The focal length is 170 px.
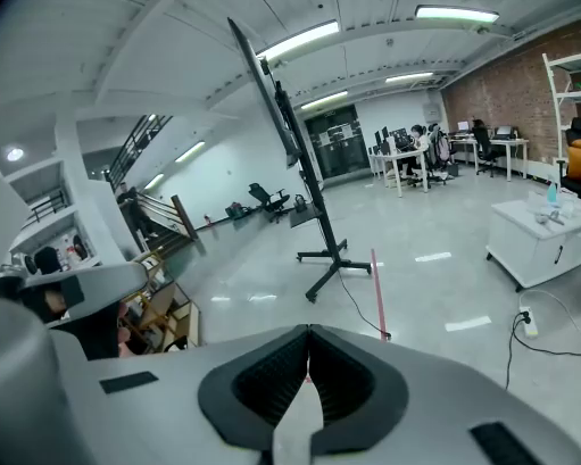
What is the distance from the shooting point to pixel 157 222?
4.460 metres

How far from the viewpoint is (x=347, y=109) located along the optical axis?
4876mm

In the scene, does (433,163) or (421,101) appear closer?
(433,163)

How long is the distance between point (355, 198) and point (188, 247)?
13.106ft

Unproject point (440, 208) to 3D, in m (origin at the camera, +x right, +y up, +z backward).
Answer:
(2.007, 0.351, -1.796)

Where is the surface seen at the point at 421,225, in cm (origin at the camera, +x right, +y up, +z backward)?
(149.3, 9.4, -163.5)

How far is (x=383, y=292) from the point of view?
41.62 inches

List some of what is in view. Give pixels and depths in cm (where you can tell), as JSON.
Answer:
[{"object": "cable", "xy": [357, 304]}, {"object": "stand", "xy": [326, 229], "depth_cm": 131.8}]

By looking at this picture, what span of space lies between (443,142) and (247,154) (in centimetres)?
443.8

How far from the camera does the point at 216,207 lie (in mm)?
5194

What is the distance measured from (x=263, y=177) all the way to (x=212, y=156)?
5.665 ft

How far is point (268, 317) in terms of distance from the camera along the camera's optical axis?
1.273 meters

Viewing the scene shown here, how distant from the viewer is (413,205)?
87.49 inches

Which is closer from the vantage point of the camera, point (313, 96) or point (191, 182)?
point (313, 96)

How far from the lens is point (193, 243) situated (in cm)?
390.3

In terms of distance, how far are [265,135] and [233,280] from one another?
11.396 ft

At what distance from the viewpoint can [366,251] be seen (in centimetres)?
160.6

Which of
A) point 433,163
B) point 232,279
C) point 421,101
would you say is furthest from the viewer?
point 421,101
